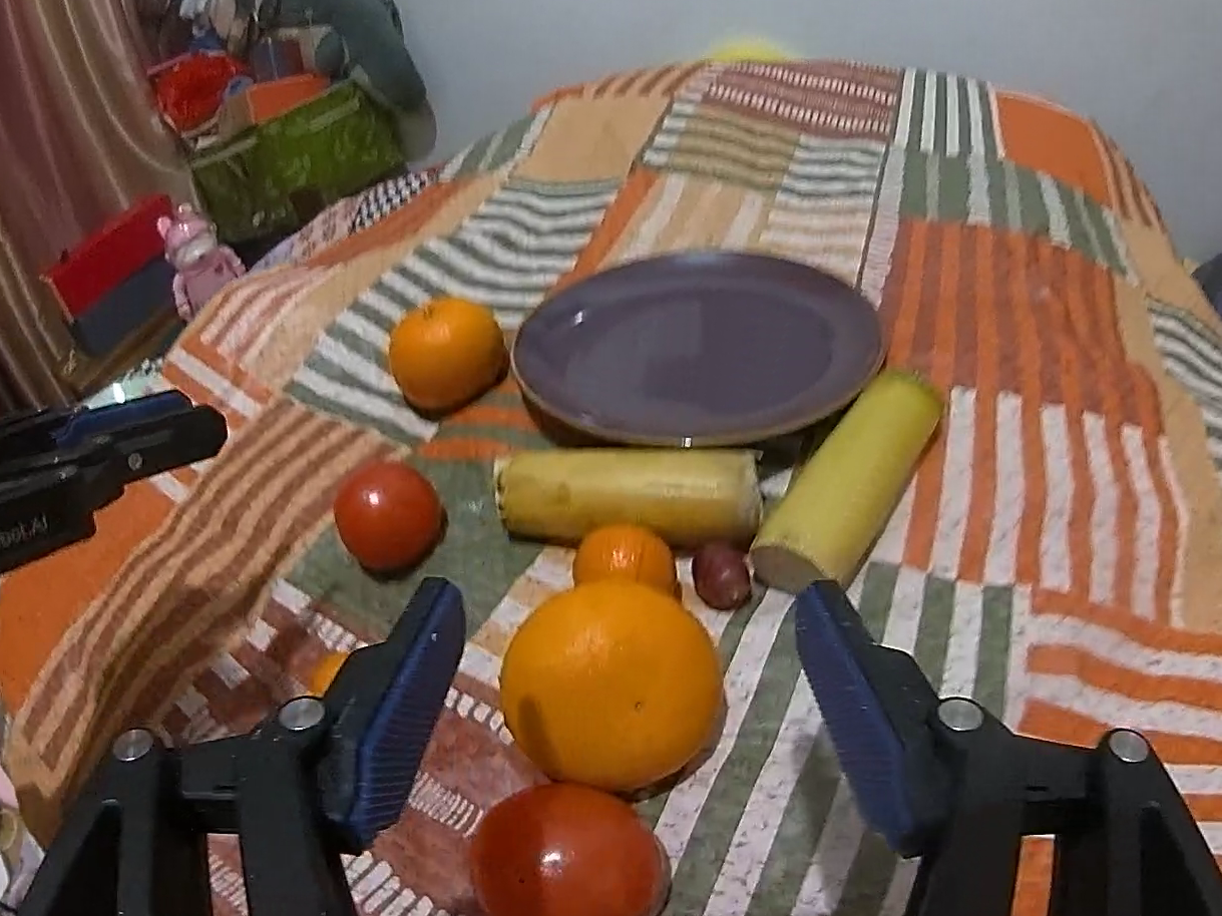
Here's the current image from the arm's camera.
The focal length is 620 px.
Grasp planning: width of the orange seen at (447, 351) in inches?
2.7

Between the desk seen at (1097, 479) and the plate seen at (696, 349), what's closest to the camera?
desk

